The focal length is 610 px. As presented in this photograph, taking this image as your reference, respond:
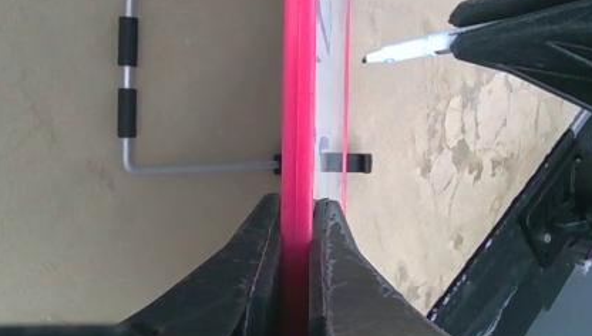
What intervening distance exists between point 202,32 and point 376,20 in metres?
0.145

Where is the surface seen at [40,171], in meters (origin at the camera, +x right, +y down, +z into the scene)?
(-0.127, 0.001, 0.314)

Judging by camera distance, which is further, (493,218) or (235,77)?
(493,218)

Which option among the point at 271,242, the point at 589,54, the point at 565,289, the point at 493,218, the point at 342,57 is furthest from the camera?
the point at 565,289

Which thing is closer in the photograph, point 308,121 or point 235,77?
point 308,121

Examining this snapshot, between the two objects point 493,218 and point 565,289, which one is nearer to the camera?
point 493,218

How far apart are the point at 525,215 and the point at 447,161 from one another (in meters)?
0.125

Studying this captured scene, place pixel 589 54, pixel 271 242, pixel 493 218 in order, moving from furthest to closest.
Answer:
pixel 493 218, pixel 589 54, pixel 271 242

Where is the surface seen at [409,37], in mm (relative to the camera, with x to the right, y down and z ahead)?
(88, -102, 465)

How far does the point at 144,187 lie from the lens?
34.9cm

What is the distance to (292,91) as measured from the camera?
0.112m

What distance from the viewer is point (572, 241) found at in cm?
62.8

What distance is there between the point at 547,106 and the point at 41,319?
0.487 metres

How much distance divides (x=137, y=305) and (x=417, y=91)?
10.24 inches

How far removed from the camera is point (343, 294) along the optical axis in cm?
8.9

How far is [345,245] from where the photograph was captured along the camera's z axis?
0.361 feet

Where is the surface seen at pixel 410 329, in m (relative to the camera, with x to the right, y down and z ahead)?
(0.014, 0.020, 0.077)

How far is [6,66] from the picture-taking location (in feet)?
0.980

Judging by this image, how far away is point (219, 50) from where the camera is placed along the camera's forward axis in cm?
36.7

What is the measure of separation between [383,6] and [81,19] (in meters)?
0.223

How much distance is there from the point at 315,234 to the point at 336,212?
0.017 m

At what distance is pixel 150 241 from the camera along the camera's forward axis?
0.354 metres

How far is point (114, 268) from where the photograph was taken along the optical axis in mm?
344
